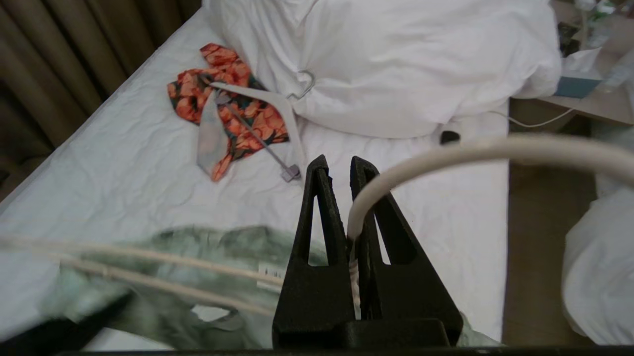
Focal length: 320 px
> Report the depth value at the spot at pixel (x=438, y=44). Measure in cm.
~78.8 centimeters
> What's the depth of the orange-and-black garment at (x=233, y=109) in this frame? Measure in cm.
~92.3 centimeters
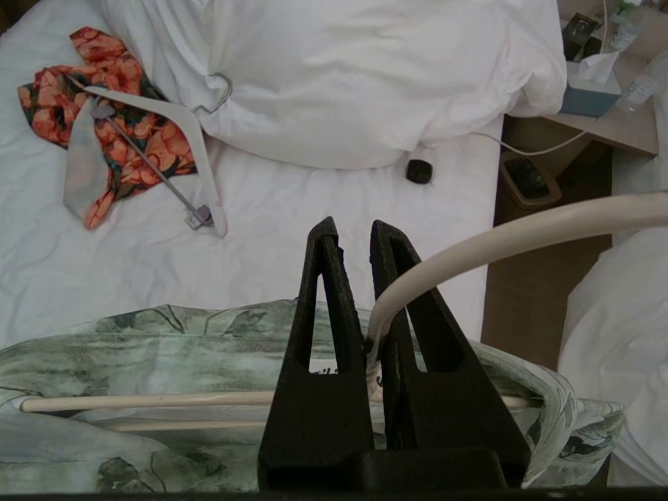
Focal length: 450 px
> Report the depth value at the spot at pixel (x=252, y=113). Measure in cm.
~86.1 centimeters
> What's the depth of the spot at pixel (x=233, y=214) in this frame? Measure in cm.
~87.3 centimeters
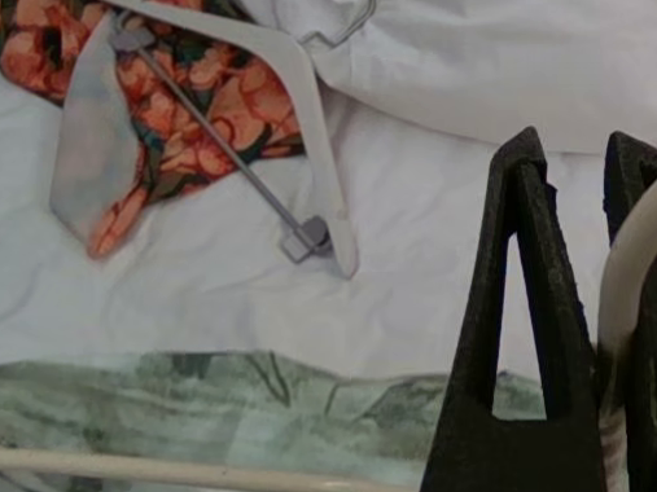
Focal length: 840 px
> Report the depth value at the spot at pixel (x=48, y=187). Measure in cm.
~92.0 centimeters
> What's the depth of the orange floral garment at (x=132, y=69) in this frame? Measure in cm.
~96.4 centimeters
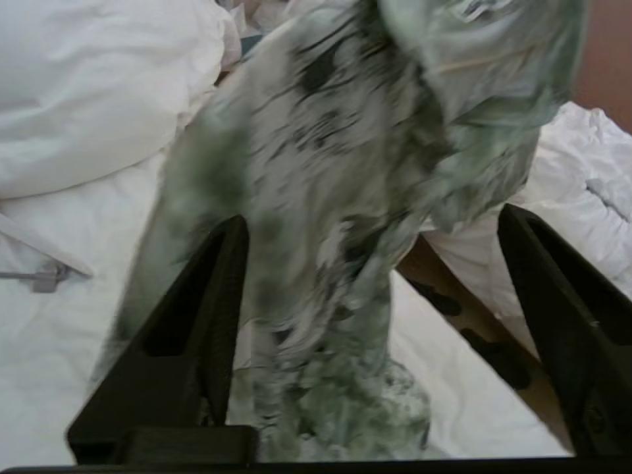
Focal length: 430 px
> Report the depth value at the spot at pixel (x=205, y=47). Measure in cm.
~97.4 centimeters
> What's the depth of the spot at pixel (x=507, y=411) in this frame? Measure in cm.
~67.9 centimeters
